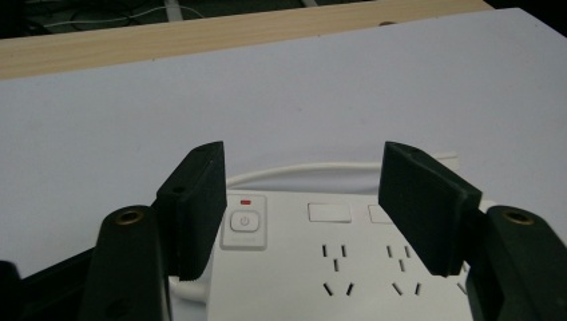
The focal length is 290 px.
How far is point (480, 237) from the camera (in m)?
0.073
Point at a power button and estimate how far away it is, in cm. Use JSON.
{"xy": [244, 222], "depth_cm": 18.9}
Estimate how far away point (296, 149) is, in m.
0.263
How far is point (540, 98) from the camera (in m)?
0.348
